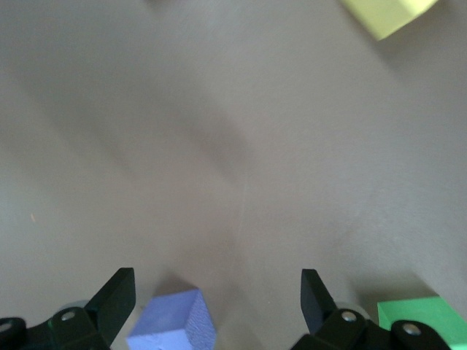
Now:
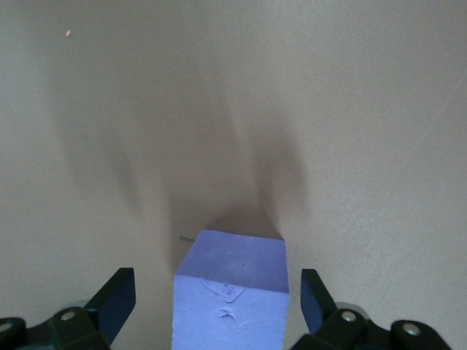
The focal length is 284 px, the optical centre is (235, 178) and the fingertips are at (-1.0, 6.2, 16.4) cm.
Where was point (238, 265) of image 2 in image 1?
[163, 319]
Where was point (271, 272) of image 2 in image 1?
[180, 317]
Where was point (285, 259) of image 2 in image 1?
[192, 304]
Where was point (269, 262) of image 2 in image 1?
[182, 310]
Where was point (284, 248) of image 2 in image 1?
[195, 295]
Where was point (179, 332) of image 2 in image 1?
out of view
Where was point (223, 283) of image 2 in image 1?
[151, 334]
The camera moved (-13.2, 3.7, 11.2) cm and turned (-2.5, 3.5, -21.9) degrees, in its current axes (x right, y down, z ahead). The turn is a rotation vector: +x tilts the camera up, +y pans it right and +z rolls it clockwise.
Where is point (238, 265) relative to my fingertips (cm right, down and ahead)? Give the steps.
Same point in image 1: (163, 319)
Lens distortion: small
Without the rotation = (163, 319) rotated by (2.5, -3.5, 21.9) degrees = (100, 267)
Shift in x = 100 - 238 = -138 px
Pixels from centre = 100 - 235 = -135 px
Depth = (focal length × move right - pixels from centre × move ahead) / shift = (284 × (-13.2) - (-135) × 11.2) / (-138) = (-3748.8 - (-1512)) / (-138) = -2236.8 / (-138) = 16.2 cm
Right of the camera = (x - centre x) × depth / focal length = (238 - 235) × 16.2 / 284 = 0.2 cm
Down from the camera = (y - centre y) × depth / focal length = (265 - 178) × 16.2 / 284 = 5.0 cm
Offset = (right, down, depth) - fingertips = (0.2, 5.0, 16.2) - (-1.0, 6.2, 16.4) = (1.2, -1.2, -0.2) cm
Between the fingers? maybe
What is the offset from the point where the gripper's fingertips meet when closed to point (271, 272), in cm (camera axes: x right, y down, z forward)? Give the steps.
Same point in image 1: (180, 317)
Lens distortion: small
Without the rotation = (180, 317) rotated by (2.5, -3.5, 21.9) degrees = (117, 271)
Shift in x = 117 - 271 = -154 px
Pixels from centre = 117 - 235 = -118 px
Depth = (focal length × move right - pixels from centre × move ahead) / shift = (284 × (-13.2) - (-118) × 11.2) / (-154) = (-3748.8 - (-1321.6)) / (-154) = -2427.2 / (-154) = 15.8 cm
Right of the camera = (x - centre x) × depth / focal length = (271 - 235) × 15.8 / 284 = 2.0 cm
Down from the camera = (y - centre y) × depth / focal length = (272 - 178) × 15.8 / 284 = 5.2 cm
Offset = (right, down, depth) - fingertips = (2.0, 5.2, 15.8) - (-1.0, 6.2, 16.4) = (3.0, -1.0, -0.6) cm
Between the fingers? maybe
